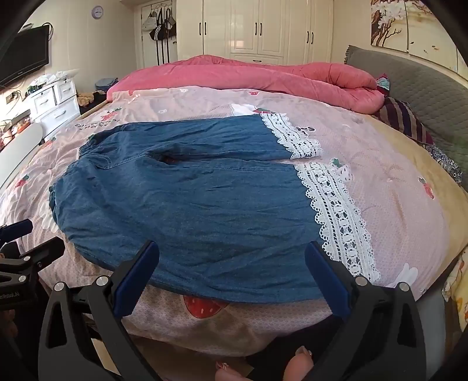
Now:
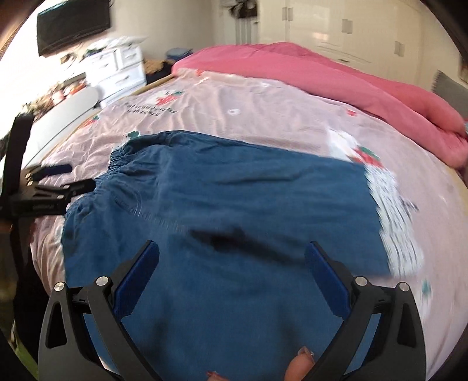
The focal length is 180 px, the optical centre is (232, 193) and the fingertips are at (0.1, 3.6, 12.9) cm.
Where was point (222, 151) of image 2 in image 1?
[159, 128]
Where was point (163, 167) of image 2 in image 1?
[122, 142]
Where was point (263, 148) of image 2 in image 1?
[186, 121]
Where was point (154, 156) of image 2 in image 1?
[114, 138]
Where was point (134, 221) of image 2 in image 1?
[108, 171]
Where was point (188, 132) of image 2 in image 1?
[134, 123]
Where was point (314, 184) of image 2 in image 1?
[221, 128]
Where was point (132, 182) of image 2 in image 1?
[102, 154]
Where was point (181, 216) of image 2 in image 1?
[141, 151]
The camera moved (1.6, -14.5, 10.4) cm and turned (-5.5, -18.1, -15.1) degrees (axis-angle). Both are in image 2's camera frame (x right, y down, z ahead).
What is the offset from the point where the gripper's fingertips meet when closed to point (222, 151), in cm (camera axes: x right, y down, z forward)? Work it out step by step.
Match in image 1: (159, 128)
Lens distortion: too large to triangulate
Depth by eye ≈ 28.4 cm
Right of the camera = (x - centre x) × depth / focal length = (222 - 232) × 28.4 / 180 = -1.6 cm
Down from the camera = (y - centre y) × depth / focal length = (151 - 193) × 28.4 / 180 = -6.6 cm
From the fingertips = (right, down, depth) - fingertips = (-1.6, -6.6, 28.4) - (0.1, 3.6, 12.9) = (-1.7, -10.2, 15.5) cm
Is that point where the fingertips would close? no
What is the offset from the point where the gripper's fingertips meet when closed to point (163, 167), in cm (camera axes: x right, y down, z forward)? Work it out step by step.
Match in image 1: (122, 142)
Lens distortion: too large to triangulate
Depth by eye ≈ 24.4 cm
Right of the camera ≈ -10.0 cm
Down from the camera ≈ -3.7 cm
From the fingertips = (right, down, depth) - fingertips = (-10.0, -3.7, 24.4) - (0.1, 3.6, 12.9) = (-10.1, -7.3, 11.5) cm
Is that point where the fingertips would close? no
